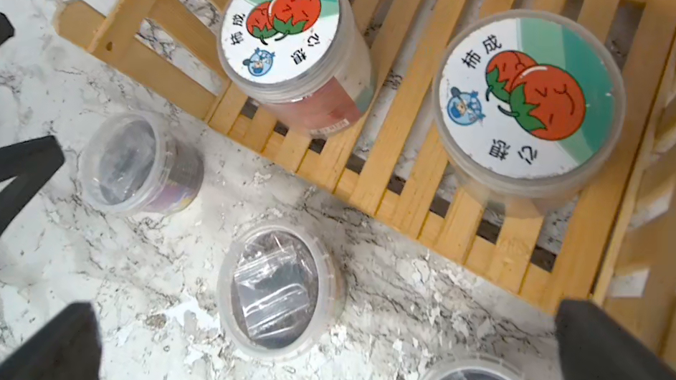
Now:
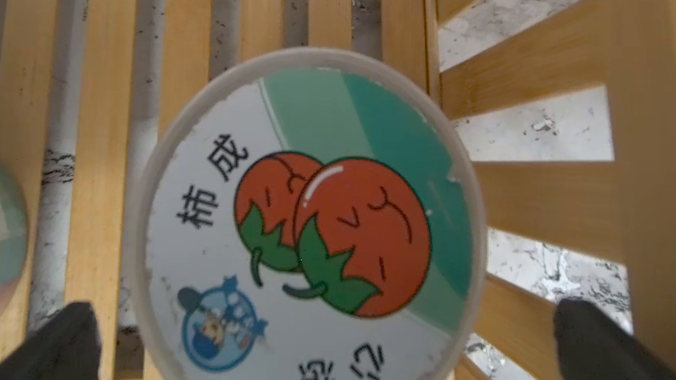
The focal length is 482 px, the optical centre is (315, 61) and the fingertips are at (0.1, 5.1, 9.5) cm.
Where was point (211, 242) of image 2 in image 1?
[472, 75]
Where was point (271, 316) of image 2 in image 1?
[488, 114]
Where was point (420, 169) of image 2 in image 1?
[591, 85]
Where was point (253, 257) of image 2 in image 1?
[488, 88]
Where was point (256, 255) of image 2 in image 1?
[490, 88]
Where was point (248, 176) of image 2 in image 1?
[498, 55]
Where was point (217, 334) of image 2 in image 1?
[461, 110]
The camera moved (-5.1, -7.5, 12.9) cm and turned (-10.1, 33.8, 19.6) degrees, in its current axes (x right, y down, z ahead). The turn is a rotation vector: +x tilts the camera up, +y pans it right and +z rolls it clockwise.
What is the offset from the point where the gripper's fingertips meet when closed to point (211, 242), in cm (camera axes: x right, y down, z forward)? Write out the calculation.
In image 1: (472, 75)
Lens distortion: small
Corrected for the turn = (472, 75) rotated by (10.1, -33.8, -19.6) degrees = (164, -15)
Parallax in y = -15 − 242 = -257 px
Pixels from centre = -15 − 61 = -76 px
Depth = (focal length × move down − pixels from centre × move ahead) / parallax = (482 × (-7.5) − (-76) × 12.9) / (-257) = (-3615 − (-980.4)) / (-257) = -2634.6 / (-257) = 10.3 cm
Right of the camera ≈ -2.2 cm
Down from the camera ≈ 3.6 cm
From the fingertips = (right, down, depth) − fingertips = (-2.2, 3.6, 10.3) − (0.1, 5.1, 9.5) = (-2.3, -1.5, 0.8) cm
Between the fingers? maybe
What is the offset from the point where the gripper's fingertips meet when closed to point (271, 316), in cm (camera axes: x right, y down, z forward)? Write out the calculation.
In image 1: (488, 114)
Lens distortion: small
Corrected for the turn = (488, 114) rotated by (10.1, -33.8, -19.6) degrees = (192, 17)
Parallax in y = 17 − 316 = -299 px
Pixels from centre = 17 − 61 = -44 px
Depth = (focal length × move down − pixels from centre × move ahead) / parallax = (482 × (-7.5) − (-44) × 12.9) / (-299) = (-3615 − (-567.6)) / (-299) = -3047.4 / (-299) = 10.2 cm
Right of the camera ≈ -0.9 cm
Down from the camera ≈ 5.0 cm
From the fingertips = (right, down, depth) − fingertips = (-0.9, 5.0, 10.2) − (0.1, 5.1, 9.5) = (-1.0, -0.1, 0.7) cm
Between the fingers? maybe
